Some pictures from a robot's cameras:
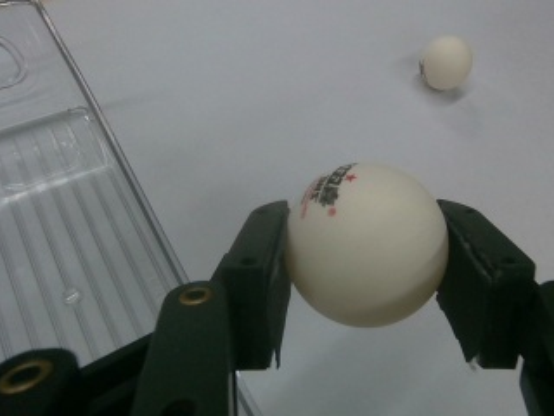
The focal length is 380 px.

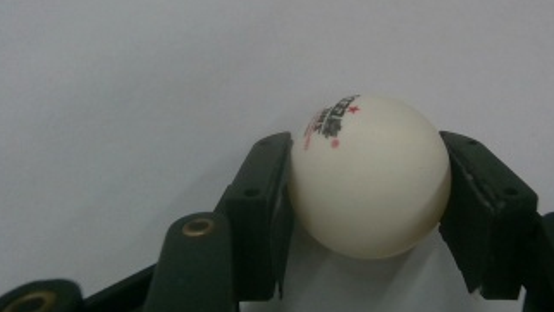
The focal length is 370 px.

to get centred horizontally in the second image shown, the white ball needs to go left.
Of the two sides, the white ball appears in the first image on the right.
